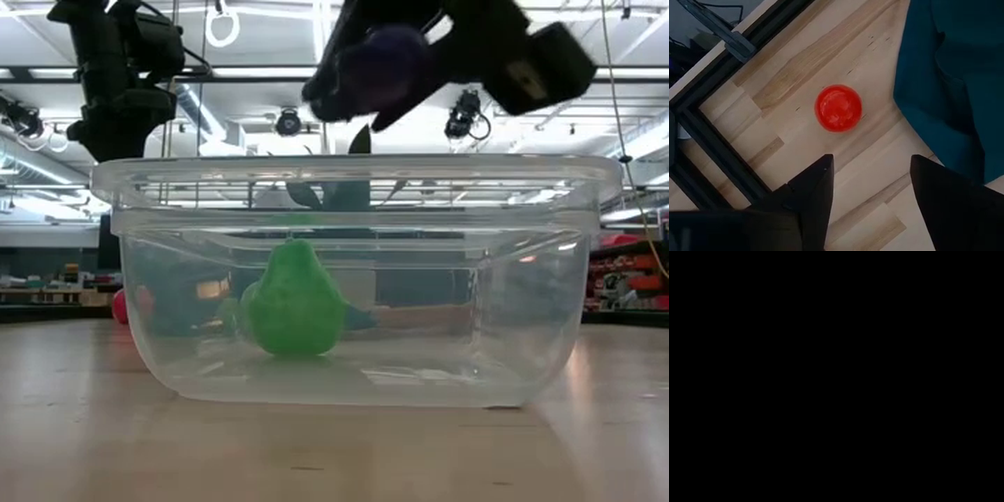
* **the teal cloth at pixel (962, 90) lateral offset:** Right 11.5 centimetres
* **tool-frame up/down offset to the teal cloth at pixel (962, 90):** Up 0.7 centimetres
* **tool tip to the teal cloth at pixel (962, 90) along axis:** 15.9 centimetres
